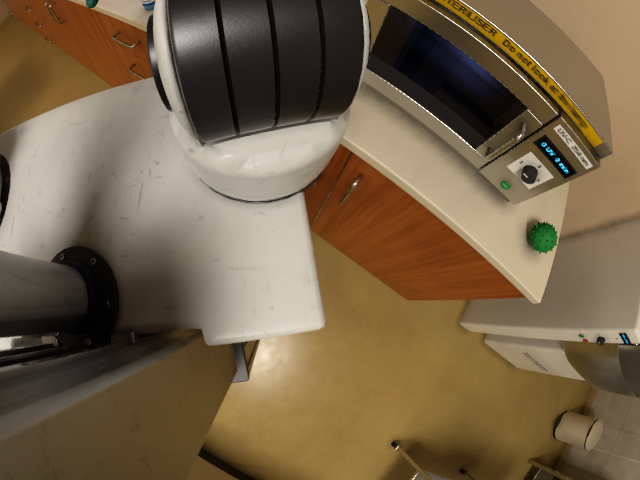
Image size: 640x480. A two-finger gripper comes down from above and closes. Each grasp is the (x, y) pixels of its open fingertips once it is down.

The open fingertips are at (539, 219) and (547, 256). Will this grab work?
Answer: Yes

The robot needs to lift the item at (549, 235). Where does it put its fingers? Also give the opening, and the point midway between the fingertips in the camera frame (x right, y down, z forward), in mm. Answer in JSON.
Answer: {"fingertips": [[539, 219], [547, 256]], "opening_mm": 88, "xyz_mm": [512, -4, 531]}

